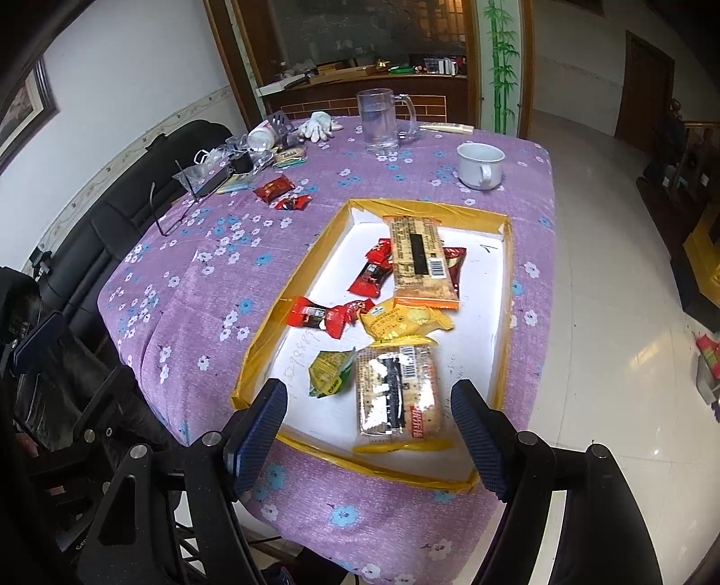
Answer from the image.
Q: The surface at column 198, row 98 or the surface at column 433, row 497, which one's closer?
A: The surface at column 433, row 497
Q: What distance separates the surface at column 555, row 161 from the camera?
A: 1828 mm
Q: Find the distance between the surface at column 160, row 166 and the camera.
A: 1139 mm
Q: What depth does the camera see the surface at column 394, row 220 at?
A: 317 mm
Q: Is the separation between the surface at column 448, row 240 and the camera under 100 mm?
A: No
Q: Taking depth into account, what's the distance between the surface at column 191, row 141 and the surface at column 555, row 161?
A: 2965 mm
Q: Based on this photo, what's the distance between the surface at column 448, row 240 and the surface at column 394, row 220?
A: 86 mm
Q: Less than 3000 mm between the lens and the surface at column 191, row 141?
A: Yes
